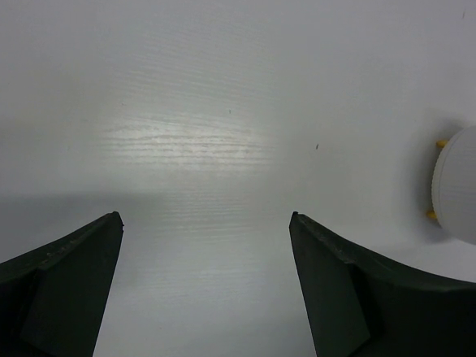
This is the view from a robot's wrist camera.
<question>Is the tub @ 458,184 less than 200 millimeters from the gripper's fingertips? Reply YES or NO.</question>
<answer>NO</answer>
